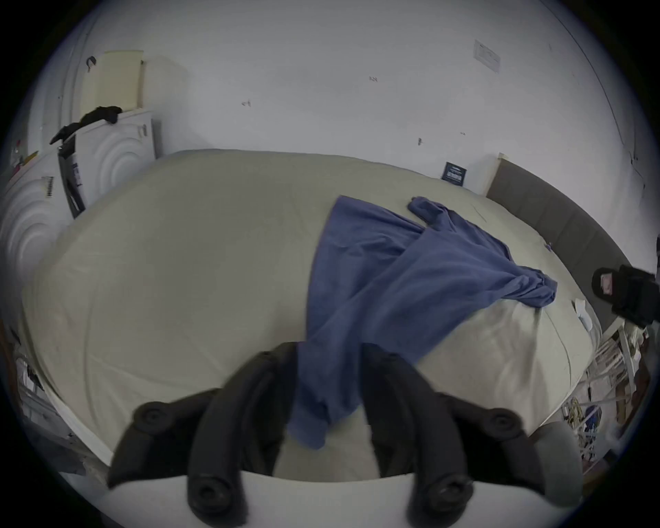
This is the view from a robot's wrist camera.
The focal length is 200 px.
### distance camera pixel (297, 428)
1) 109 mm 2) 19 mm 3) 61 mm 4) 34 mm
1

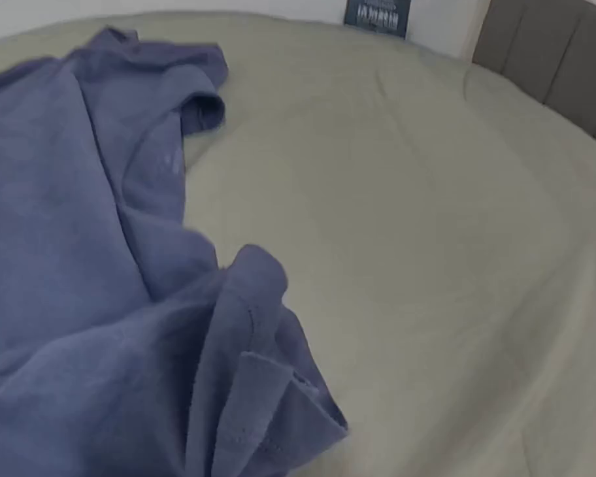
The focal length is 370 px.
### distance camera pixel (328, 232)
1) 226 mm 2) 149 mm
1

